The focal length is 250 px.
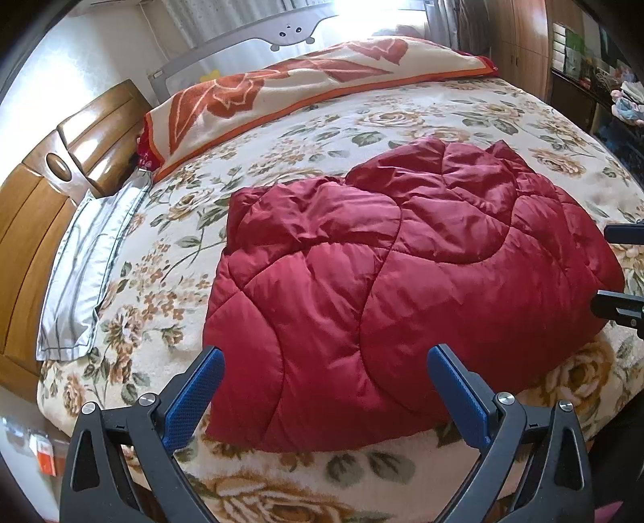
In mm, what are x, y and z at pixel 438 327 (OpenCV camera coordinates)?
(89, 41, 175)

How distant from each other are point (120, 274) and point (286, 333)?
25.07 inches

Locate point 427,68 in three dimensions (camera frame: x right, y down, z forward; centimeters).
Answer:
(45.9, -90.2, 75.7)

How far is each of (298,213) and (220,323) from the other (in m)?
0.156

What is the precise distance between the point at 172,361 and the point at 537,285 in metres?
0.489

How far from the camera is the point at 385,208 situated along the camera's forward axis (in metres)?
0.264

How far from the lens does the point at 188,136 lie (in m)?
0.815

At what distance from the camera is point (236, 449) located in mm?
236

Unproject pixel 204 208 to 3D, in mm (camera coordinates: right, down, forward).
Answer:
(-296, -164, 565)

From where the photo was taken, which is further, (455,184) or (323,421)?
(455,184)

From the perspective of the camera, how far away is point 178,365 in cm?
33.4

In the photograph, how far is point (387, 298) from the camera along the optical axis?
19.9 centimetres

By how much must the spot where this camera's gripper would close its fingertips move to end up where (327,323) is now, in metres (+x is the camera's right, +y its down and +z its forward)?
(0.004, 0.006, 0.071)

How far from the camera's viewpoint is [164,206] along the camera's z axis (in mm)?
657

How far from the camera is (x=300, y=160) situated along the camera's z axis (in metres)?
0.567

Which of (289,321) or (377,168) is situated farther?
(377,168)

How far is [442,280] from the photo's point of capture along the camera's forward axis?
0.191 m

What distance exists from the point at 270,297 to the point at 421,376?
0.148m

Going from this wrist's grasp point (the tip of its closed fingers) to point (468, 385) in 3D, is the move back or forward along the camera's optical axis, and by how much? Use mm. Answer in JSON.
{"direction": "back", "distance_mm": 56}

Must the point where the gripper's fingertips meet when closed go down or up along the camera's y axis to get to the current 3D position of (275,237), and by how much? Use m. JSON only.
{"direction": "up", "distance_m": 0.075}

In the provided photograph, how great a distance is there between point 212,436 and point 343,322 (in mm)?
184

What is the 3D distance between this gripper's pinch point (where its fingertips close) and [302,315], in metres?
0.081

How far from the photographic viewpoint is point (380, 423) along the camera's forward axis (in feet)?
0.552

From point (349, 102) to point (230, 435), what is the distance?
976 mm

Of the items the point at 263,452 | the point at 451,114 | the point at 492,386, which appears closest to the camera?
the point at 492,386

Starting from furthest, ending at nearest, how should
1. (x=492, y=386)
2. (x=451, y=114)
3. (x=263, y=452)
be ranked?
1. (x=451, y=114)
2. (x=263, y=452)
3. (x=492, y=386)

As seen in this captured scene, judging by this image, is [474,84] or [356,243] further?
[474,84]
